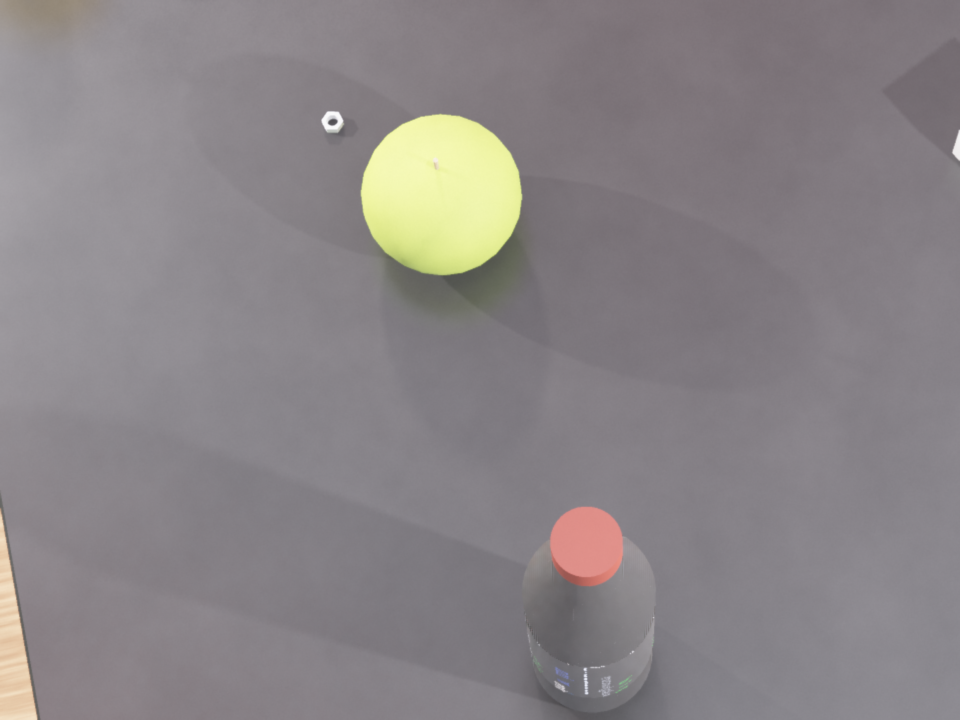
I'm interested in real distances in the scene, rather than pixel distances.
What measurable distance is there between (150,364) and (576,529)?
35.4cm

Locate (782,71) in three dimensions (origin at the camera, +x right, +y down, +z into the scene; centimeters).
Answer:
(16.1, -15.3, 141.0)

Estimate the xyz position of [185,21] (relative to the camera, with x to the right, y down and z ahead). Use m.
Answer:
(-0.159, -0.183, 1.436)

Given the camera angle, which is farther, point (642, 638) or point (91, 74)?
point (91, 74)

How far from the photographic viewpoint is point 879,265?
137.4cm

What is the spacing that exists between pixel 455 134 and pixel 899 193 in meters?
0.239

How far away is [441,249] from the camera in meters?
1.329

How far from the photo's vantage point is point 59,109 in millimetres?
1424

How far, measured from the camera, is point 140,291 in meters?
1.390

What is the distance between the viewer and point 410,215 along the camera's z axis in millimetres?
1323

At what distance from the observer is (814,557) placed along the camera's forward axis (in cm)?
132.9

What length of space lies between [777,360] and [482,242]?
0.165m

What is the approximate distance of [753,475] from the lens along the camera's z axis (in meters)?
1.343

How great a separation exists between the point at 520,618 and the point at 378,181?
23.0 cm

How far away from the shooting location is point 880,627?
1316 millimetres

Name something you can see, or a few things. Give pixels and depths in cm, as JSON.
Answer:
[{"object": "bottle", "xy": [590, 612], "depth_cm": 115.0}]

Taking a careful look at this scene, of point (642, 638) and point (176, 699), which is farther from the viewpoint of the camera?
point (176, 699)
